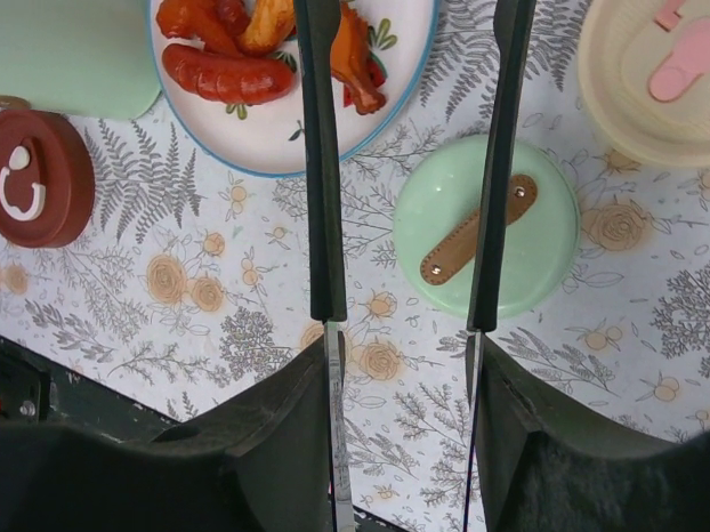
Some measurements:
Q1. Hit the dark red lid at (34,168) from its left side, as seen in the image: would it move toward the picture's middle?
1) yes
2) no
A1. 1

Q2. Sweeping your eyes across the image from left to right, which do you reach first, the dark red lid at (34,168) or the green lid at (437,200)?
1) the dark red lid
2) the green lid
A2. 1

